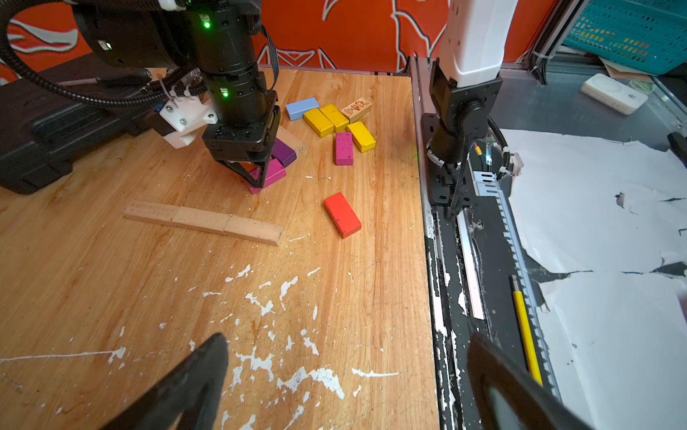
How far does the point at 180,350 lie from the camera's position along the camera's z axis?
26.5 centimetres

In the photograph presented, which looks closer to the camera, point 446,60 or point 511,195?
point 446,60

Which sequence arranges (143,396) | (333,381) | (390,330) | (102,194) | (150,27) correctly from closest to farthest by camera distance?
(143,396) → (150,27) → (333,381) → (390,330) → (102,194)

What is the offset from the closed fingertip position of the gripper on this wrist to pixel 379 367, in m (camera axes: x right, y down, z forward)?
(0.035, 0.112, 0.166)

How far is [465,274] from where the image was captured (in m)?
0.319

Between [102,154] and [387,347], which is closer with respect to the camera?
[387,347]

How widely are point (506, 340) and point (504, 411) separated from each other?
0.250 m

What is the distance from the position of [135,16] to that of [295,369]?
1.108 feet

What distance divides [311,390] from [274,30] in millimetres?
677

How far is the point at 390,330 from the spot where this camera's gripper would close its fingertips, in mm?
209

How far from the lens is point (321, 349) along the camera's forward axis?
26.9 cm

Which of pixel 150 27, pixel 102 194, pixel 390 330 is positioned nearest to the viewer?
pixel 150 27

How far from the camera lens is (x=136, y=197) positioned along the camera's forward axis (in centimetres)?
37.0

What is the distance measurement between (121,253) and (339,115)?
386 millimetres

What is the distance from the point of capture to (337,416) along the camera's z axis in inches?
9.41

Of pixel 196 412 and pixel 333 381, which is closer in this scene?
pixel 196 412

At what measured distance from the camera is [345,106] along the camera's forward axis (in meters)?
0.494

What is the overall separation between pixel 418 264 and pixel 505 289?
110 mm

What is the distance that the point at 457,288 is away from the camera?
309mm

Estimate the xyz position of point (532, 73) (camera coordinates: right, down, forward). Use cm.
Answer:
(43.9, -29.8, 57.2)

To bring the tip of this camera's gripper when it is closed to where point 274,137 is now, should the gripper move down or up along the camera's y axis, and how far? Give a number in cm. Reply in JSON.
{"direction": "up", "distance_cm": 13.2}

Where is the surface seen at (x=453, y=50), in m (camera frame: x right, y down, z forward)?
(0.124, -0.172, 0.283)

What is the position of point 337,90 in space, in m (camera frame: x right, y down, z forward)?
(-0.023, -0.235, 0.522)

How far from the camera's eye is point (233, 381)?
9.92 inches

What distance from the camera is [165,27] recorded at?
0.207m

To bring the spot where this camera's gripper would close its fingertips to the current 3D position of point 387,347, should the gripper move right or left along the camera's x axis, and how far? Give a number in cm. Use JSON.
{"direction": "right", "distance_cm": 4.4}

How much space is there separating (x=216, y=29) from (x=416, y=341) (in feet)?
1.151
